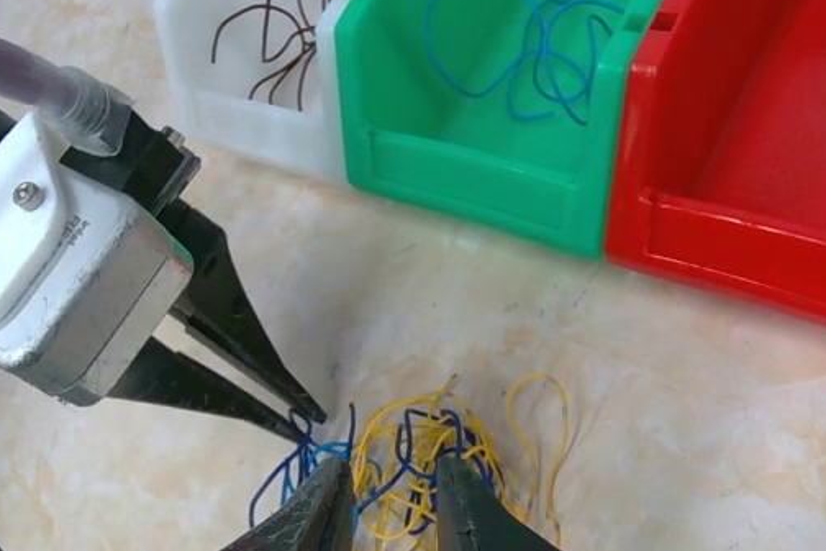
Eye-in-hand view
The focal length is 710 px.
lateral correction for the white bin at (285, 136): left
the white bin forward separation from fingertips along the gripper's pointing direction (millimeters): 213
